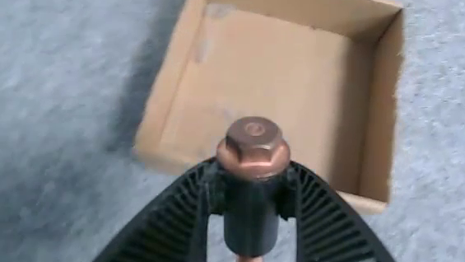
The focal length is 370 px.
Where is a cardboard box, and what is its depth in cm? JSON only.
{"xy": [300, 53], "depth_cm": 31.4}
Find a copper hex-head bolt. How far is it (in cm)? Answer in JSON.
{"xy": [253, 152], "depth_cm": 10.6}
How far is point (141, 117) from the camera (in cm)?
27.5
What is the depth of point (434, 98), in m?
0.311
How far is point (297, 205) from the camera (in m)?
0.104
